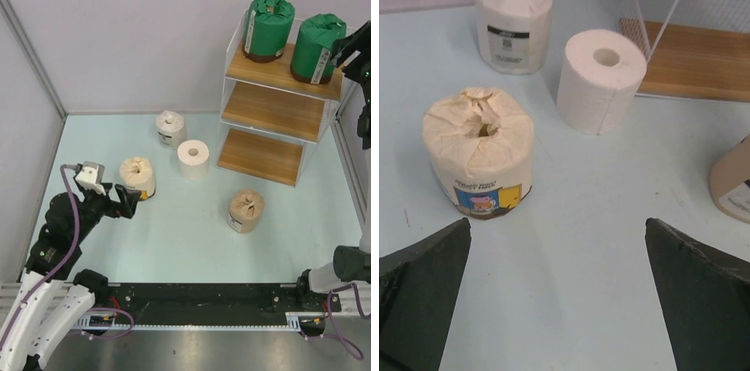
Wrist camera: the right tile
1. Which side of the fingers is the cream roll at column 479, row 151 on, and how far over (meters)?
left 0.076
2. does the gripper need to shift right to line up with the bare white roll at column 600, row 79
yes
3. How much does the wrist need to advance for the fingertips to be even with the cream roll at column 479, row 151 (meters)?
0.132
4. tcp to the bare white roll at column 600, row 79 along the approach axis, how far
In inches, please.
10.5
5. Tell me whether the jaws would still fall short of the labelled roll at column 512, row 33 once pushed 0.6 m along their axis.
no
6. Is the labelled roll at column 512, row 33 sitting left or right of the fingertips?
left
